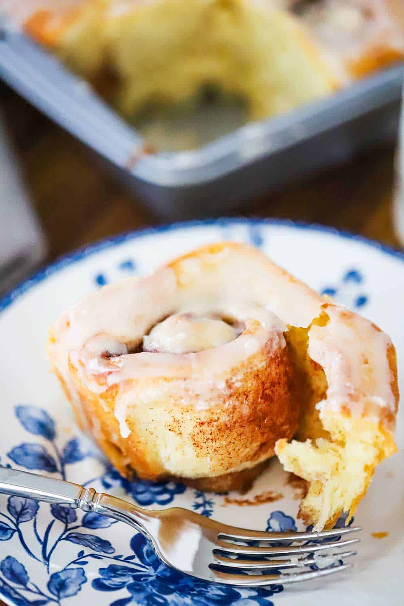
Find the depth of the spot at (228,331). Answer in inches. 12.8
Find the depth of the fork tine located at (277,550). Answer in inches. 11.9
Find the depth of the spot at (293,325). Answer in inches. 12.7
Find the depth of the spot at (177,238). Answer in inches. 15.8
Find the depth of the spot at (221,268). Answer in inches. 13.4
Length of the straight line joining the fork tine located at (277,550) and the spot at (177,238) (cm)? 14.7
